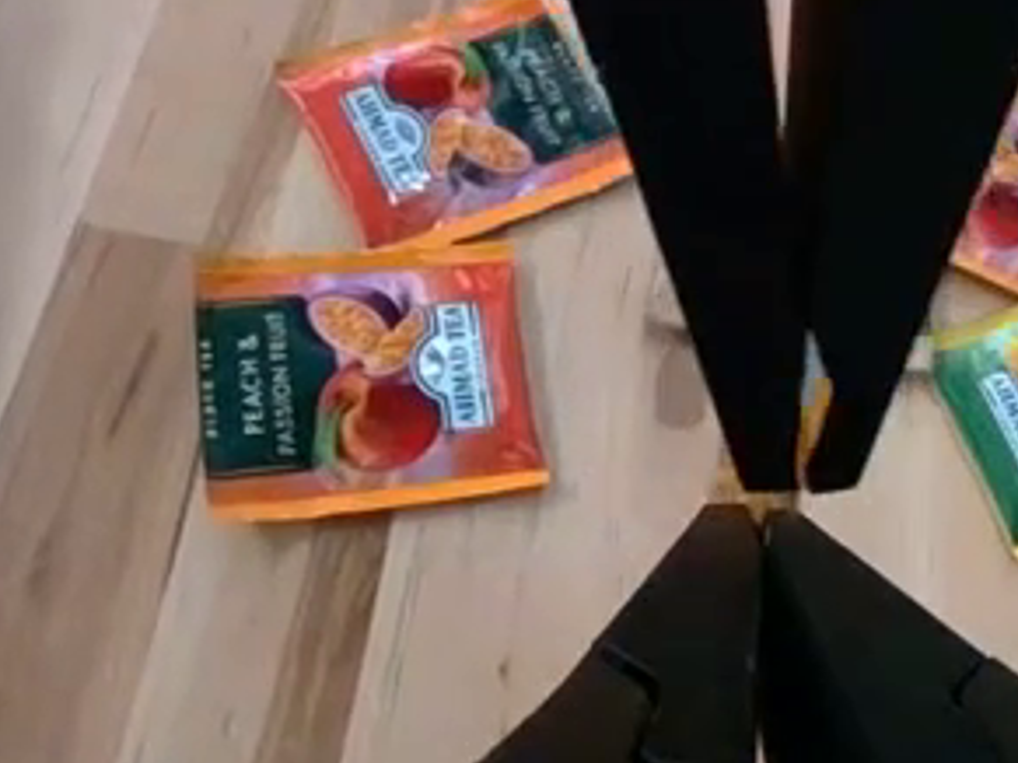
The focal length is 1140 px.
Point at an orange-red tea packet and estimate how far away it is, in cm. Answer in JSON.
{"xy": [362, 376], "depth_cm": 26.5}
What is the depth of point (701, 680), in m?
0.070
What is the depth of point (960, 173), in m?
0.077
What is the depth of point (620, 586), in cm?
26.4
